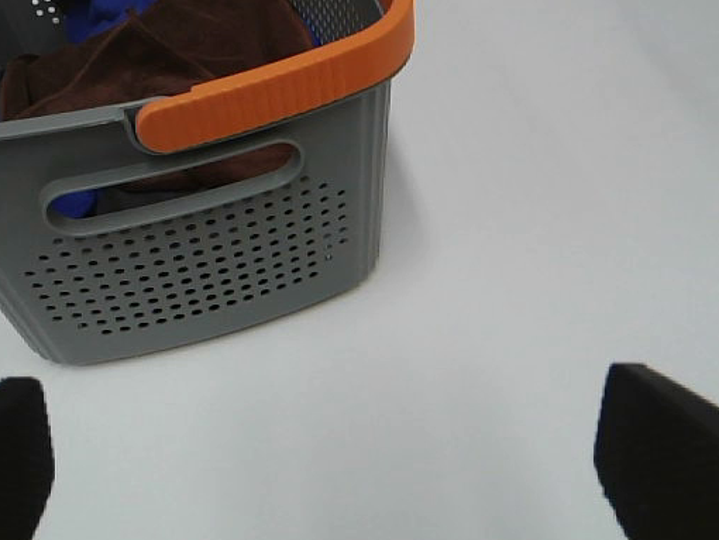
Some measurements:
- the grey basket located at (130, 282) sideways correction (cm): 9.6 left
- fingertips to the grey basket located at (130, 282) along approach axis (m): 0.233
